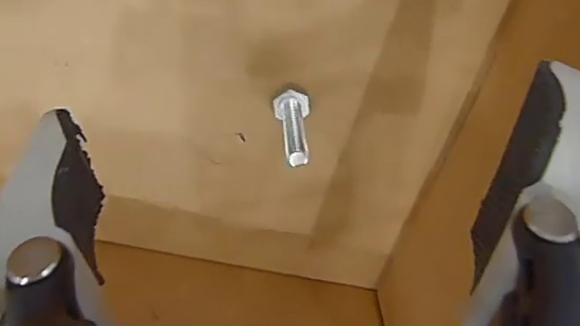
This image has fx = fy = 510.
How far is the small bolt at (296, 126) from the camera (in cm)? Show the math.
Actual span ~ 3.1 cm
Edge pixels: (287, 87), (306, 164)
Span in the image = sqrt((306 - 287)**2 + (164 - 87)**2) = 79 px
Distance = focal length * actual span / span in the image = 510 * 3.1 / 79 = 20.0 cm
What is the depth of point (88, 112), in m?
0.200
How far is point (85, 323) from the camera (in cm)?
7.6
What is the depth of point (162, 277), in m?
0.219
